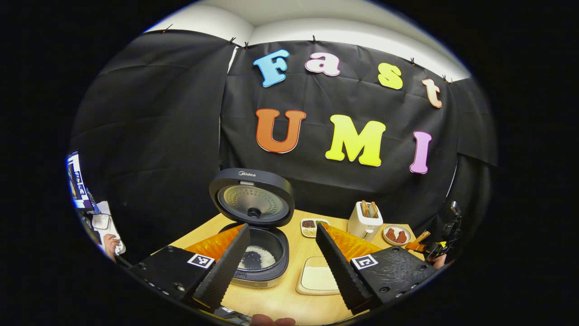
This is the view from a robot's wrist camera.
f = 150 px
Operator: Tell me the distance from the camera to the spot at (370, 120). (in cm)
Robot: 69.7 centimetres
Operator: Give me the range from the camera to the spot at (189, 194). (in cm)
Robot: 79.0 centimetres
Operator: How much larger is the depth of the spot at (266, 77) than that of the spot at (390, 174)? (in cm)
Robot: 11.0 centimetres
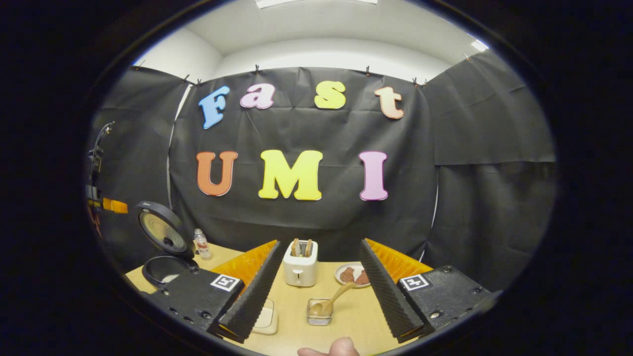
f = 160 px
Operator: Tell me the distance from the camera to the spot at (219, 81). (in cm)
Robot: 81.8 centimetres
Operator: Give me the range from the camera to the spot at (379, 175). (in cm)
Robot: 85.6 centimetres
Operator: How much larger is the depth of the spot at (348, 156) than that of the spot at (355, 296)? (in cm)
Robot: 43.8 centimetres
